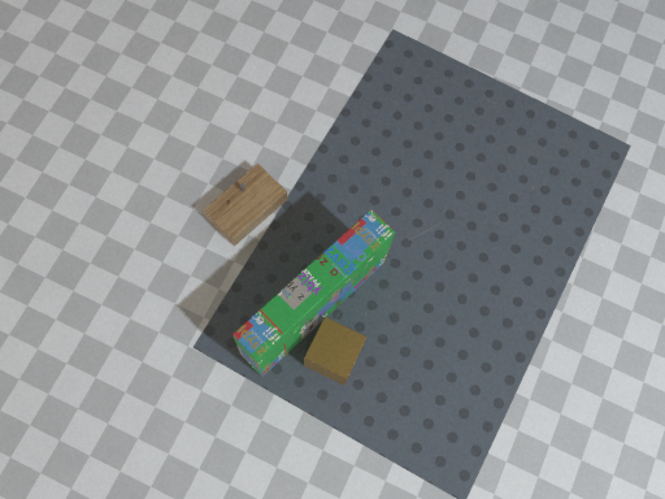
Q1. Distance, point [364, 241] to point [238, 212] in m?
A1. Approximately 0.130 m.

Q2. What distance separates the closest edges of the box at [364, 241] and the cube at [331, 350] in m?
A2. Approximately 0.004 m.

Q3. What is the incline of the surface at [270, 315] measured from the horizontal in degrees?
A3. Approximately 0 deg.

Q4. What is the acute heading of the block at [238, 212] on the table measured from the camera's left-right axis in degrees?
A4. Approximately 45 deg.

